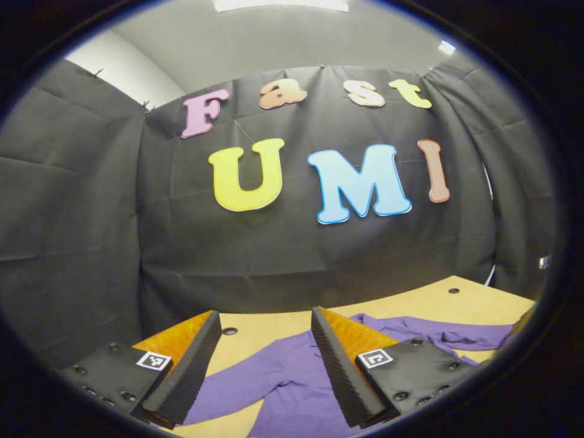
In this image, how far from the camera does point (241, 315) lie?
0.634m

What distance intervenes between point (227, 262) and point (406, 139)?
3.211ft

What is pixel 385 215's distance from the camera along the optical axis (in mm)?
676

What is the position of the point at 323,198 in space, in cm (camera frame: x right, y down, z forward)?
(11.7, -8.6, 69.7)

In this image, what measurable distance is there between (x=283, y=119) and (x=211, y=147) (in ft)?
1.229

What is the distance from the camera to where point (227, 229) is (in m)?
0.739

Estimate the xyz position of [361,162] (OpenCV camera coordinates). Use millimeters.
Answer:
(283, -252, 713)

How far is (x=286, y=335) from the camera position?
1.595 ft

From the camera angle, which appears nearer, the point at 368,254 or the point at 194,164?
the point at 368,254

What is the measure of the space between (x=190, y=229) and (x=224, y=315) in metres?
0.438

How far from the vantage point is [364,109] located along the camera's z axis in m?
0.738

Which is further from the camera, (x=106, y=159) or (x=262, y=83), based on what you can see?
(x=262, y=83)

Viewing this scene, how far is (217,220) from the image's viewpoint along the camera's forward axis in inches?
29.54

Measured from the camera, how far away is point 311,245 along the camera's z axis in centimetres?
69.0

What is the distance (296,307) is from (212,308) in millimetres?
365

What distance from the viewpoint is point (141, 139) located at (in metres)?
0.891

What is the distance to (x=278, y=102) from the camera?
2.740 feet

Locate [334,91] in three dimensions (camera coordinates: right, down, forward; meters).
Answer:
(0.247, -0.733, 0.776)

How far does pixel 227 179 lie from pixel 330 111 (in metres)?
0.594

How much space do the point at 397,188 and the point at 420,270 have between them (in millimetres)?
402

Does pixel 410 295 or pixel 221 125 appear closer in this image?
pixel 410 295
